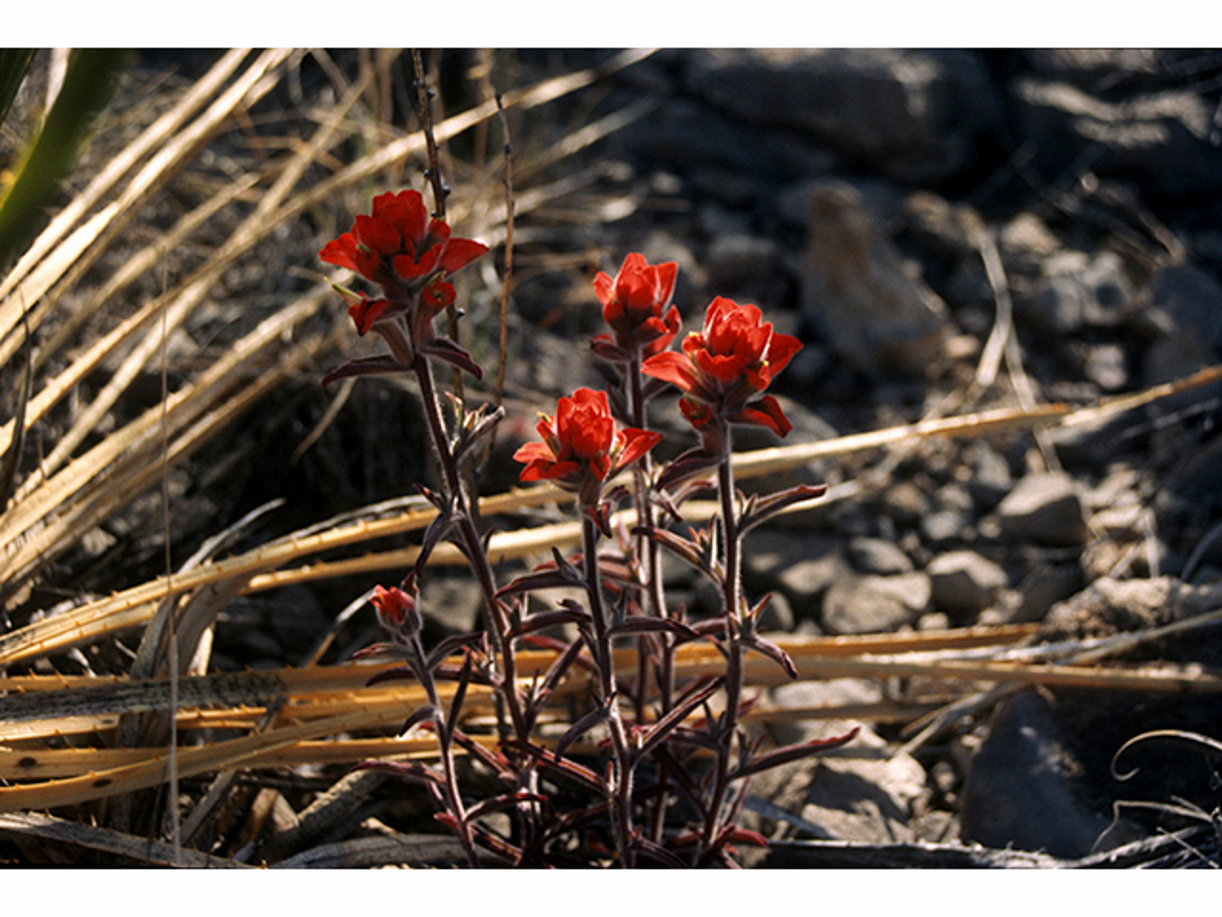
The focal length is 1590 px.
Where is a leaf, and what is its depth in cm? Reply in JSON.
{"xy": [793, 753], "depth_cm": 47.5}
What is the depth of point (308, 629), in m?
0.64
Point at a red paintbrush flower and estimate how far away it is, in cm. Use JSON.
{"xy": [401, 279], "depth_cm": 40.4}
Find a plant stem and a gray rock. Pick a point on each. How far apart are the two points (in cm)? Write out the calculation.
Plant stem: at (482, 577), depth: about 44.6 cm
Gray rock: at (862, 102), depth: about 100.6 cm
Difference across the image: about 32.4 cm
Depth difference = 100.6 - 44.6 = 56.0 cm
Straight-line distance = sqrt(difference across the image^2 + depth difference^2) = sqrt(32.4^2 + 56.0^2) = 64.7 cm
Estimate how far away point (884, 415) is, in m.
0.83
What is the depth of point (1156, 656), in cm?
59.3
